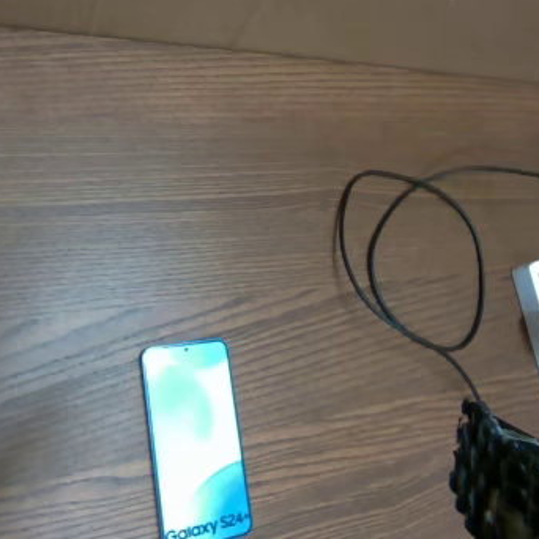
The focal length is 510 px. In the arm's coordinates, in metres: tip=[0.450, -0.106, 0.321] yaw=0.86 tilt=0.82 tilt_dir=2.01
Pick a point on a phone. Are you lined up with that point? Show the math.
Phone: pixel (204, 500)
Where the gripper would land, going straight down: (45, 407)
Gap right in the picture ≈ 0.127 m
Gap up in the picture ≈ -0.071 m
Picture right, in the arm's axes = (cos(yaw), sin(yaw)) = (cos(0.86), sin(0.86)) = (0.652, 0.758)
Picture up, in the arm's axes = (-sin(yaw), cos(yaw)) = (-0.758, 0.652)
Move = gap right × picture right + gap up × picture up = 0.127 × (0.652, 0.758) + (-0.071) × (-0.758, 0.652) = (0.137, 0.050) m
Target = tip + move = (0.450, -0.106) + (0.137, 0.050) = (0.587, -0.056) m
Length of the move = √(0.137² + 0.050²) = 0.146 m
Lined up (within 0.02 m)? 0.146 ≥ 0.02, so no
